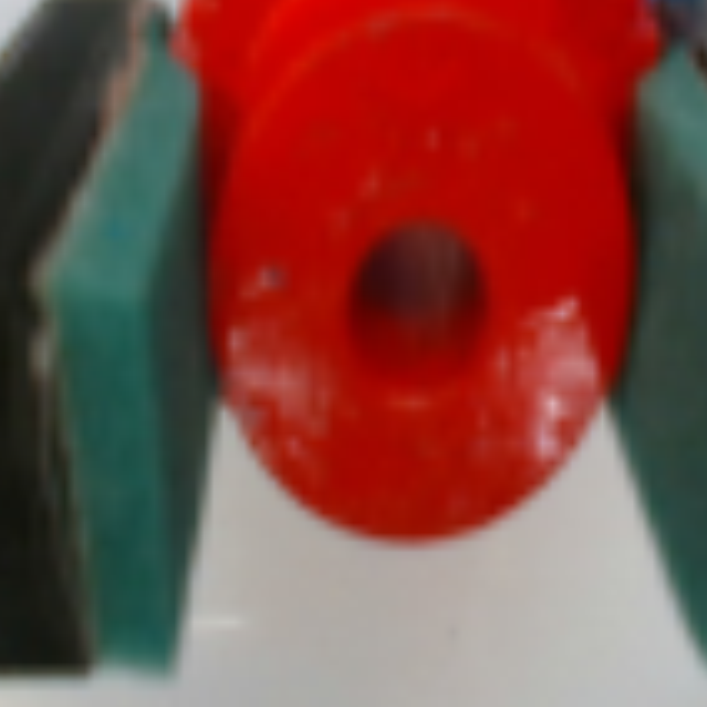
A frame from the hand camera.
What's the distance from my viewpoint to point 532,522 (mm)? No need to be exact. 292
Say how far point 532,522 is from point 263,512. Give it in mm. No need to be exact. 106
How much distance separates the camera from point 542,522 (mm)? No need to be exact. 292
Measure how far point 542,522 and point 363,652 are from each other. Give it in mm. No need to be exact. 93
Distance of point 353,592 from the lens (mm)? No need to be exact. 294
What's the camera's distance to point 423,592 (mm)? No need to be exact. 297
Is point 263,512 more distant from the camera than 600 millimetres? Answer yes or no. No
